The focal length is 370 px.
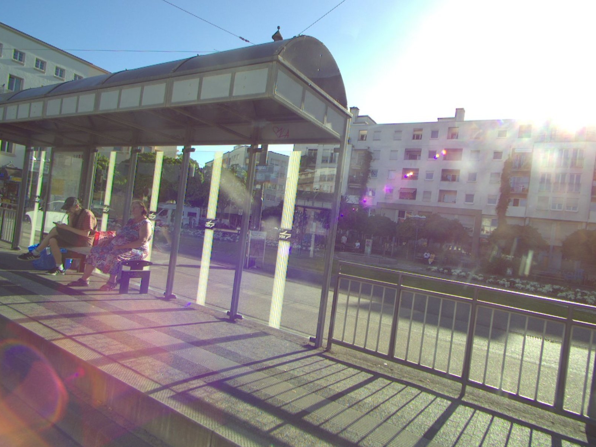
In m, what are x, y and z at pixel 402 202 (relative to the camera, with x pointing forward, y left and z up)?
(53.08, -15.26, 2.99)

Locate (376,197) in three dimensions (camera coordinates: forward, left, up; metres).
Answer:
(55.31, -11.98, 3.69)

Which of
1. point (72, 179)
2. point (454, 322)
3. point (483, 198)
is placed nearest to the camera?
point (72, 179)

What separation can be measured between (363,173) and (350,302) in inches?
1941

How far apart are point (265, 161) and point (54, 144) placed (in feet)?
21.0

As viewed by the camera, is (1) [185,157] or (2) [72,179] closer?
(1) [185,157]

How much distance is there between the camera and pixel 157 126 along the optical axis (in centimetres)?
584

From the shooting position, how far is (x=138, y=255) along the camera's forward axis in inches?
217

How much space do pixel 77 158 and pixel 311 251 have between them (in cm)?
1736

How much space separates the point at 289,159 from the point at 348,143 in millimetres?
776

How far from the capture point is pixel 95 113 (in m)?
4.43

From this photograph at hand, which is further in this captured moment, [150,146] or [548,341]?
[548,341]

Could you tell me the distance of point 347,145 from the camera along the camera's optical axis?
4.00 meters

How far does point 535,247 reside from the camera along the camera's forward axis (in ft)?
107

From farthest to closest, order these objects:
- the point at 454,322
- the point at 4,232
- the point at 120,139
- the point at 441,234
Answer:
the point at 441,234
the point at 4,232
the point at 454,322
the point at 120,139

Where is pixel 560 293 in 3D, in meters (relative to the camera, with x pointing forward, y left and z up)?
(14.94, -11.07, -2.84)

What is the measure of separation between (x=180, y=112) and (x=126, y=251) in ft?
8.20

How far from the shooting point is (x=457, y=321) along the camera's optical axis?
27.2ft

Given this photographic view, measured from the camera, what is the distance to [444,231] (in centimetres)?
3561

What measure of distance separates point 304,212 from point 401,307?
2615 cm

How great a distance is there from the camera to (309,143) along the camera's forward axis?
4.34m

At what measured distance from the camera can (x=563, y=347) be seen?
669 centimetres
